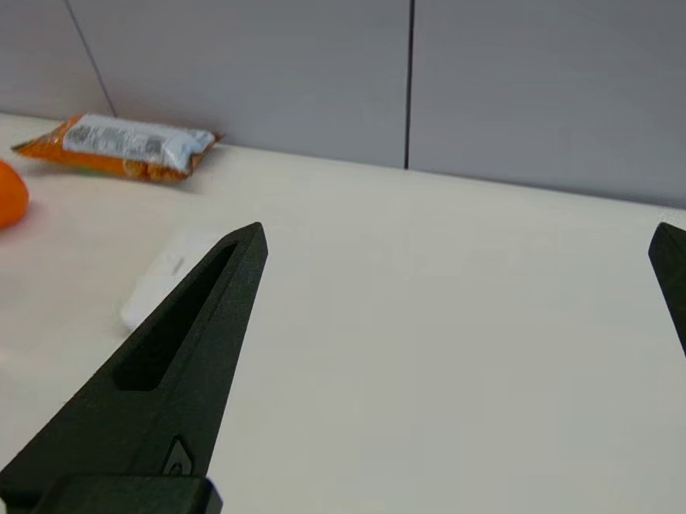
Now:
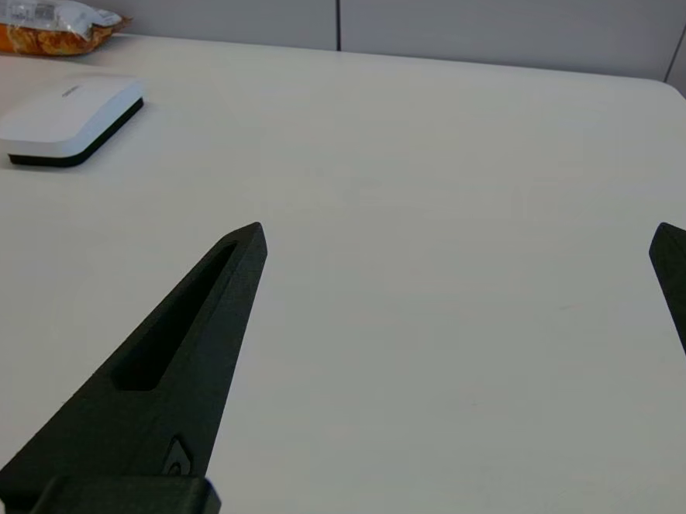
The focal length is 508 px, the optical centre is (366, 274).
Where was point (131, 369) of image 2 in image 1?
on the gripper
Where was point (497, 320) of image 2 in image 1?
out of view
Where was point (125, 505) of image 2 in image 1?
on the gripper
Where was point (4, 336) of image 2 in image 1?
out of view
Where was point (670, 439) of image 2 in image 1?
out of view
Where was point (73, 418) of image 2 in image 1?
on the gripper
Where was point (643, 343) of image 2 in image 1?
out of view
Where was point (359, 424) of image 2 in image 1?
out of view
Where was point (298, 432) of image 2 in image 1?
out of view
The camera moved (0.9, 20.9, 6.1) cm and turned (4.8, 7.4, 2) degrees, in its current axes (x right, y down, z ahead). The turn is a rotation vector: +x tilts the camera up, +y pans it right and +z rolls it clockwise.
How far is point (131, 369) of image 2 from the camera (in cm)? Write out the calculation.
Same point in image 1: it moves with the camera, so can't triangulate
Depth ≈ 8.4 cm
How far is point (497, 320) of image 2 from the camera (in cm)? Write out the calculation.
Same point in image 1: out of view, so can't triangulate
Depth ≈ 30.1 cm
